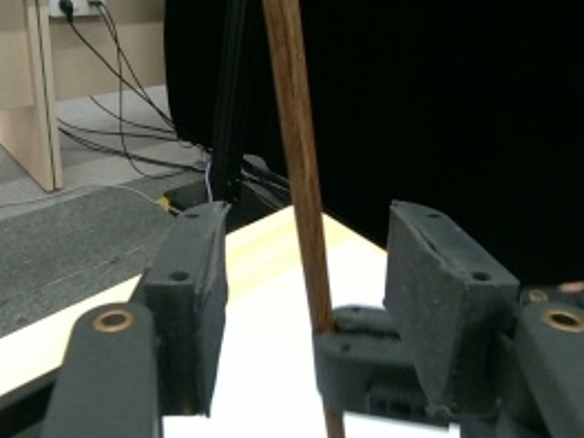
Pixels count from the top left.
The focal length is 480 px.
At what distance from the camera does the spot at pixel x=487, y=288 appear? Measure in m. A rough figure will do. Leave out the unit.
0.07
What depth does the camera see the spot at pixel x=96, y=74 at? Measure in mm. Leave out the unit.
1523
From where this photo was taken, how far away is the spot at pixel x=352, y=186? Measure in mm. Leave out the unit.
1414
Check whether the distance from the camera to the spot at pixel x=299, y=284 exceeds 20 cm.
Yes
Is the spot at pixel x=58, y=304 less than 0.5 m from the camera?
No
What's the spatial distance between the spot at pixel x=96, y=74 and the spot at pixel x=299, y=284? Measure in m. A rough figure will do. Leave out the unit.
1.35
